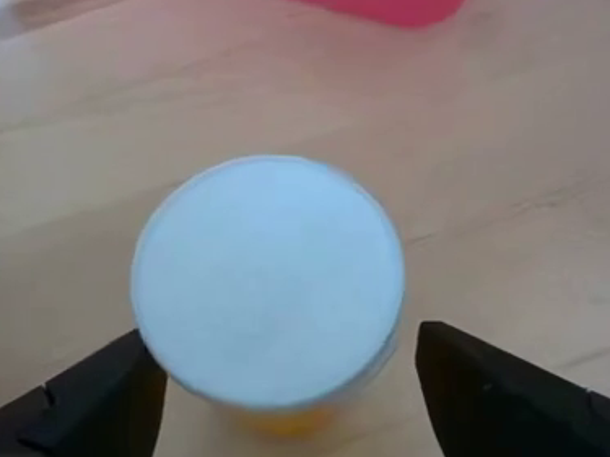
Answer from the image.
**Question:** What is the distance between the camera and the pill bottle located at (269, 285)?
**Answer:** 8.0 cm.

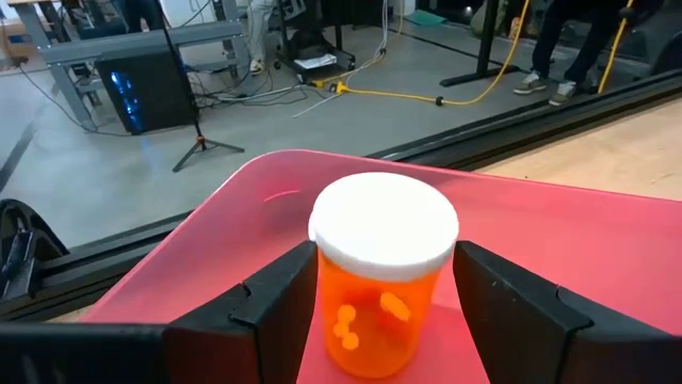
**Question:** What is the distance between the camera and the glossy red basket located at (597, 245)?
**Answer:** 12.2 cm.

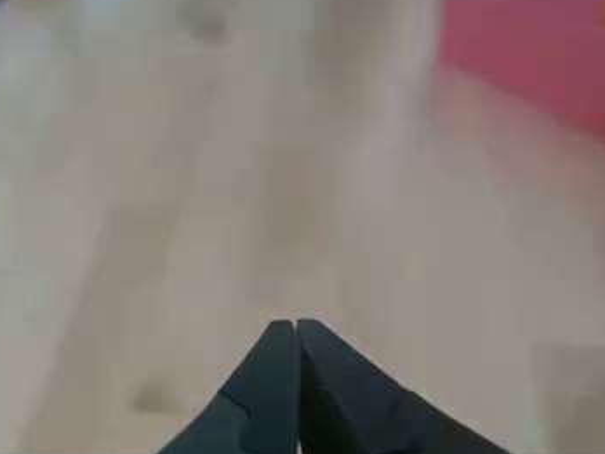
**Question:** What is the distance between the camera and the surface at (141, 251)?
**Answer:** 31.2 cm.

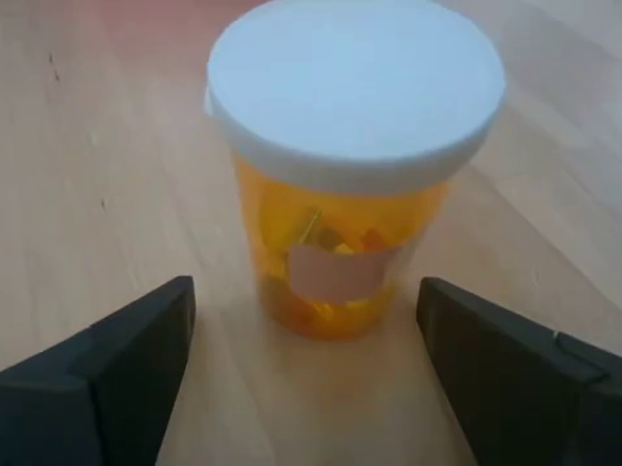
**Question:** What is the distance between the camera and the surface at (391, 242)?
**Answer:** 7.4 cm.

